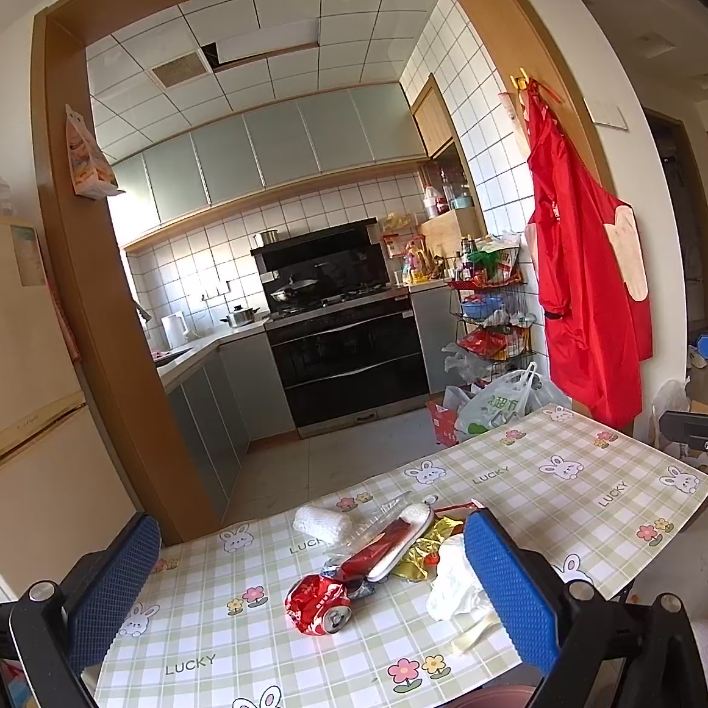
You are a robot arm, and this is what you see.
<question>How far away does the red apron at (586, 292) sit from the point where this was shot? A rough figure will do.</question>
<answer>about 80 cm</answer>
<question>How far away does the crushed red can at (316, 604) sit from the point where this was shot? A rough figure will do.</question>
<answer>about 52 cm</answer>
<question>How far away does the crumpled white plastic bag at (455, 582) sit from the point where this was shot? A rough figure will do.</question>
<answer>about 42 cm</answer>
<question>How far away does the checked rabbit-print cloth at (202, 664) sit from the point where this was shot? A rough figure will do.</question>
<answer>about 48 cm</answer>
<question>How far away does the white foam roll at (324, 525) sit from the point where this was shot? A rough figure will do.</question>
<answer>about 71 cm</answer>
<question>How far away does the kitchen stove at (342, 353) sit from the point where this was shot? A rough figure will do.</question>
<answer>about 232 cm</answer>
